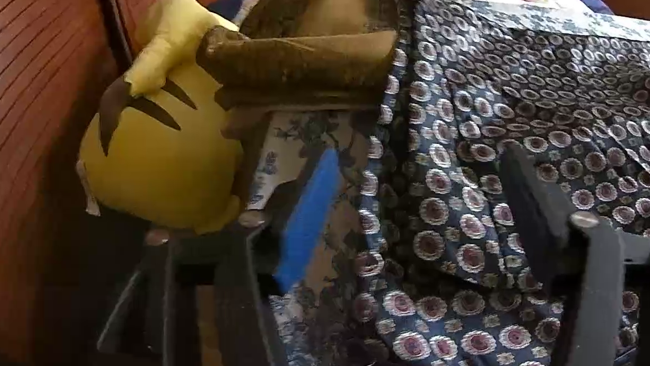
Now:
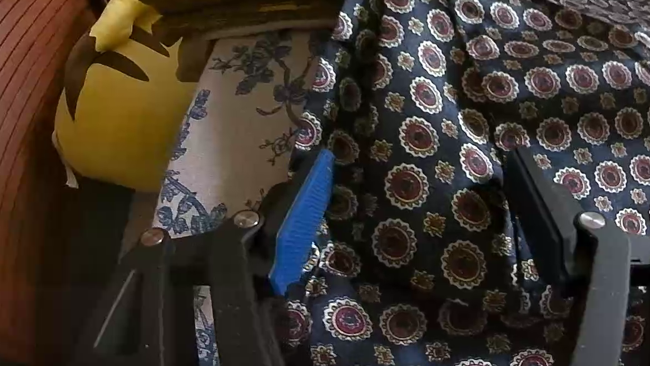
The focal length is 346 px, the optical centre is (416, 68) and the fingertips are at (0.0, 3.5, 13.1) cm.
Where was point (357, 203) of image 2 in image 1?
[399, 233]
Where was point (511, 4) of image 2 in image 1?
[487, 98]
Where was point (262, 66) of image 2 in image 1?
[316, 137]
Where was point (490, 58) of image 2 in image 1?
[474, 137]
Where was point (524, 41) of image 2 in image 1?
[495, 126]
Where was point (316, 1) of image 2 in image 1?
[358, 91]
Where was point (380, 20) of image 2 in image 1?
[408, 108]
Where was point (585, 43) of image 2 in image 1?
[537, 124]
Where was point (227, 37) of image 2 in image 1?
[282, 111]
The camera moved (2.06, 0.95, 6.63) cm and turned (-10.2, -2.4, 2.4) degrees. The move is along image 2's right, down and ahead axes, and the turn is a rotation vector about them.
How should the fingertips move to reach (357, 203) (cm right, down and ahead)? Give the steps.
Match in image 1: (399, 233)
Lens distortion: significant, but it mostly cancels in the depth
With the camera's turn undone = (399, 233) rotated by (10.2, 2.4, -2.4) degrees = (419, 163)
Parallax in x = 419 - 357 = 62 px
Pixels from centre = 419 - 416 = 3 px
Depth = (focal length × move right - pixels from centre × move ahead) / parallax = (346 × 2.06 - 3 × 6.63) / 62 = (712.76 - 19.89) / 62 = 692.87 / 62 = 11.2 cm
Right of the camera ≈ -2.1 cm
Down from the camera ≈ 4.7 cm
Offset = (right, down, depth) - fingertips = (-2.1, 4.7, 11.2) - (0.0, 3.5, 13.1) = (-2.1, 1.2, -1.9) cm
Between the fingers? maybe
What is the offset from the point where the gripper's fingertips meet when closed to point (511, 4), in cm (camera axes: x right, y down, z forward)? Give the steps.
Match in image 1: (487, 98)
Lens distortion: too large to triangulate
Estimated depth ≈ 17.1 cm
Right of the camera ≈ 4.9 cm
Down from the camera ≈ -3.3 cm
Offset = (right, down, depth) - fingertips = (4.9, -3.3, 17.1) - (0.0, 3.5, 13.1) = (4.9, -6.8, 4.0) cm
Between the fingers? no
